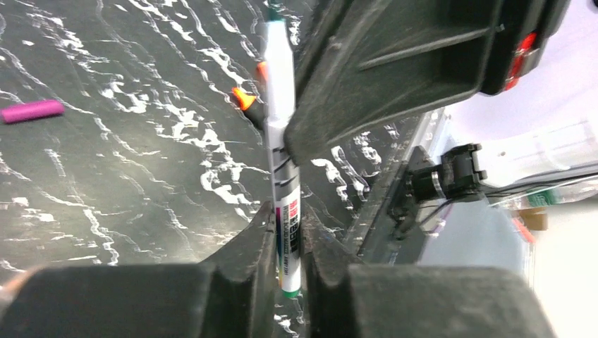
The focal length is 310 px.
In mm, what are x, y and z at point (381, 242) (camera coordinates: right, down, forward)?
(145, 117, 504)

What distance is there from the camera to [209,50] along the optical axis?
1.292 ft

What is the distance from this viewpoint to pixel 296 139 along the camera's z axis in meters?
0.095

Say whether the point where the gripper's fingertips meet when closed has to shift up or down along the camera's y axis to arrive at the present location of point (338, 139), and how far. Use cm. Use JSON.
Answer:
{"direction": "up", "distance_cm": 2.9}

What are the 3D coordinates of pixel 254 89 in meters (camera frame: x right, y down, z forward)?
(-0.054, -0.115, 0.422)

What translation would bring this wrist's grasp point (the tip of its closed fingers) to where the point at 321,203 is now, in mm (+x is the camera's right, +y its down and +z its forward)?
(44, 28, 295)

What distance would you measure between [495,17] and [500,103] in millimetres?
716

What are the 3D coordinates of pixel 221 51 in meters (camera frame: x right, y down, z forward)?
(-0.096, -0.161, 0.405)

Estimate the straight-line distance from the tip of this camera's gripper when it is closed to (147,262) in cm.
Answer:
20.9

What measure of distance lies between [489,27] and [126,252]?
1.023 feet

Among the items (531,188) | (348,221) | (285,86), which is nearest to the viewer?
(285,86)

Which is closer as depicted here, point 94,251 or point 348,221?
point 94,251

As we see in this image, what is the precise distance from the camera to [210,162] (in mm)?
355

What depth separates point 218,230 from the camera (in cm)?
34.1

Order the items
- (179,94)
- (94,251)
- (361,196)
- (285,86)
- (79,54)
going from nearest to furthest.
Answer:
(285,86)
(94,251)
(79,54)
(179,94)
(361,196)

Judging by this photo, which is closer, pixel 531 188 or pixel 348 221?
pixel 348 221

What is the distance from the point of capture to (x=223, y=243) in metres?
0.341

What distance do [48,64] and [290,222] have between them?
0.997ft

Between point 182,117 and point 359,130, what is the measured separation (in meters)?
0.288

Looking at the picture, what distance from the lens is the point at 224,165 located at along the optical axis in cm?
36.5

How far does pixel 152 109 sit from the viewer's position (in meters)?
0.330

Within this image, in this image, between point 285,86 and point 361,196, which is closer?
point 285,86

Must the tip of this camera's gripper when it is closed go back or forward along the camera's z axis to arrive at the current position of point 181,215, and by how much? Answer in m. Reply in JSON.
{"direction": "forward", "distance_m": 0.172}

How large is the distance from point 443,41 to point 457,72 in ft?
0.065

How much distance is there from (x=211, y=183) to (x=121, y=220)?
99mm

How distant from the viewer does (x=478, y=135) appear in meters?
0.758

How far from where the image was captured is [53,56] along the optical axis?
11.24 inches
